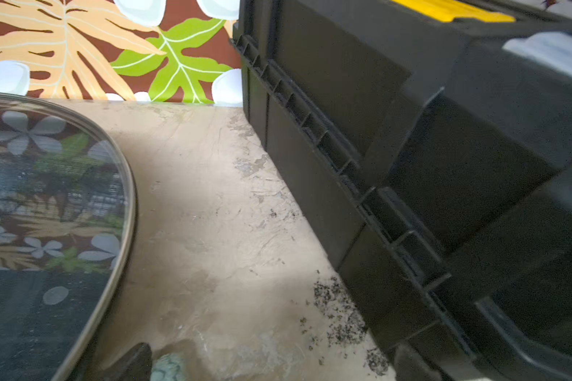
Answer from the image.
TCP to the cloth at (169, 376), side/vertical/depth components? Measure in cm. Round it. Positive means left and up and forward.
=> [7, -7, 4]
